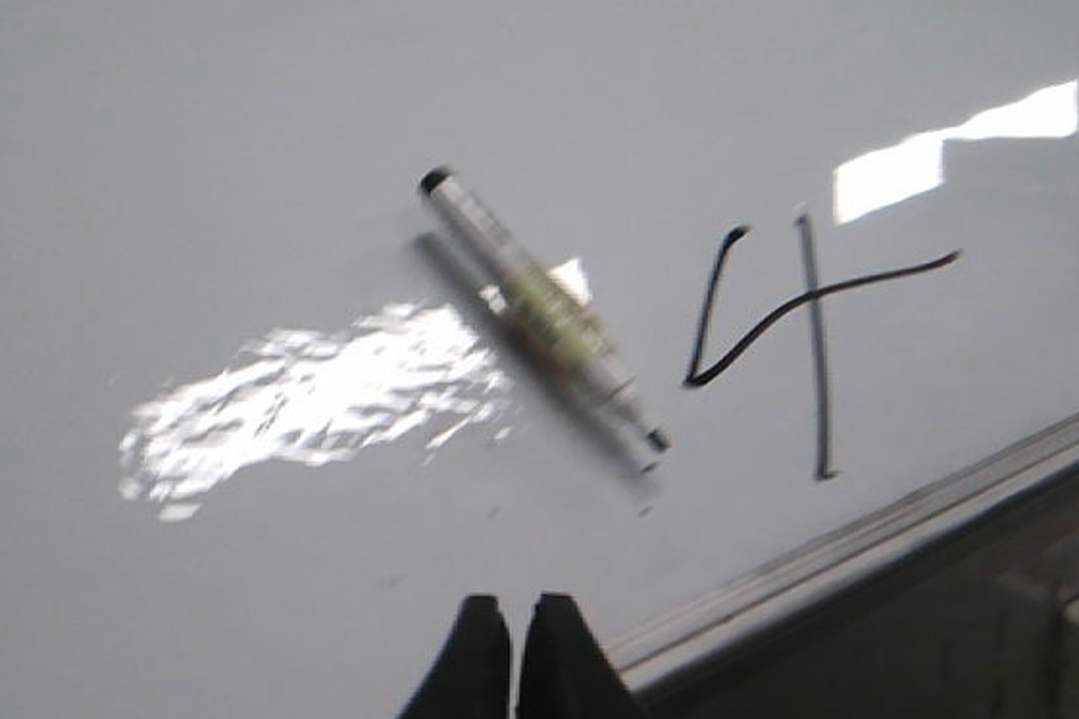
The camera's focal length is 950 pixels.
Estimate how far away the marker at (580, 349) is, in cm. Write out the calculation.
Actual size ~ 12.7 cm
Edge pixels: (419, 185), (668, 438)
Size in the image = sqrt((668 - 419)**2 + (438 - 185)**2) = 355 px
Distance = focal length * actual size / size in the image = 950 * 12.7 / 355 = 34.0 cm
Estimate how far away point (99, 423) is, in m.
0.288
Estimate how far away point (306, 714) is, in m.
0.265
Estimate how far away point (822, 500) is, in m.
0.336
